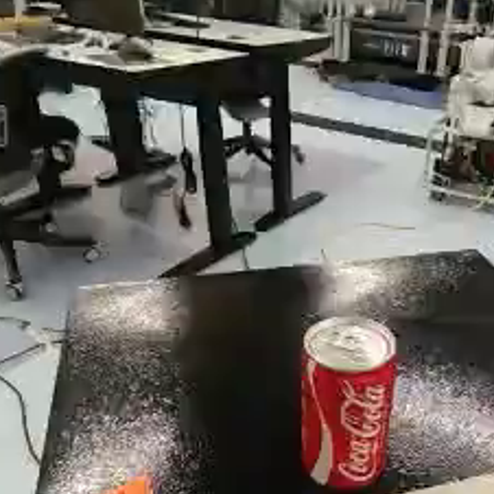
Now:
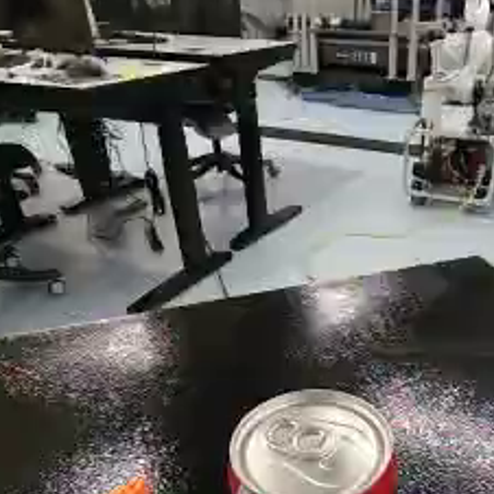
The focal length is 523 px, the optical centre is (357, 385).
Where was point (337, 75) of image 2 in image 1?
[367, 65]
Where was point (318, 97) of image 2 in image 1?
[347, 85]
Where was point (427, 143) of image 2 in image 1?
[450, 140]
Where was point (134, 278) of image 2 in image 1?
[162, 251]
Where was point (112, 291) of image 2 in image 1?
[142, 262]
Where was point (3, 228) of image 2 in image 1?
[41, 195]
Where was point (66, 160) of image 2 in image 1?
[103, 133]
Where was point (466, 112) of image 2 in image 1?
[490, 113]
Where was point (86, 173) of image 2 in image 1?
[122, 148]
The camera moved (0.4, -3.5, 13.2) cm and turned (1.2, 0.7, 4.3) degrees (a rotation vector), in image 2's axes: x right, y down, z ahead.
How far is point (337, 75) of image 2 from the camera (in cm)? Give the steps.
Same point in image 1: (367, 65)
Lens distortion: small
Corrected for the turn = (367, 65) rotated by (-1.2, -0.7, -4.3) degrees = (337, 80)
Shift in y = 80 - 75 = 5 px, too small to triangulate
Depth ~ 535.4 cm
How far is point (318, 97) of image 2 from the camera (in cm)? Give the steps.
Same point in image 1: (347, 85)
Lens distortion: small
Corrected for the turn = (347, 85) rotated by (-1.2, -0.7, -4.3) degrees = (319, 101)
Shift in y = 101 - 97 = 4 px, too small to triangulate
Depth ~ 529.7 cm
